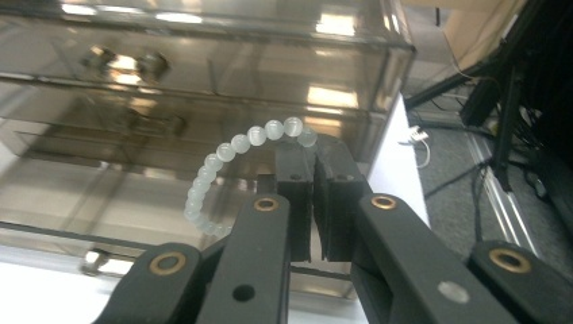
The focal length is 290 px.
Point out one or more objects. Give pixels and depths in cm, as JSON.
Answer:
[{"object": "box", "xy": [203, 87], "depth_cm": 13.9}]

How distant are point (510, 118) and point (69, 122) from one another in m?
1.395

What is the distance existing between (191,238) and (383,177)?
133 millimetres

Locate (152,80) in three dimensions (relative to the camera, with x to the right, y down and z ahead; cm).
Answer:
(-6.3, -3.9, 13.9)

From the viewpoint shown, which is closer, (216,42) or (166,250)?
(166,250)

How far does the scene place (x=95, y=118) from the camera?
163 mm

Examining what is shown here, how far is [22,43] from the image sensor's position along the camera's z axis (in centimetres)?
13.4

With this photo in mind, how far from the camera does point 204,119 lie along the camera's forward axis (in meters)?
0.152

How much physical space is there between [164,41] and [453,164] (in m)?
1.294

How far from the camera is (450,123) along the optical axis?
135.8cm

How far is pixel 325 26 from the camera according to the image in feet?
0.401

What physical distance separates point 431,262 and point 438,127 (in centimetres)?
145.9

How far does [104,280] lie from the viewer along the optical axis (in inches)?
6.06

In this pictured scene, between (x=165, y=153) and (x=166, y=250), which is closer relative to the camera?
(x=166, y=250)

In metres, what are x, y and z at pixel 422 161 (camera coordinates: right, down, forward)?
(0.555, -0.002, 1.193)

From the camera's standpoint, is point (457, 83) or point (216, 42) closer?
point (216, 42)

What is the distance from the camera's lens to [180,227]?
173 millimetres

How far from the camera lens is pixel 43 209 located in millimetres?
177
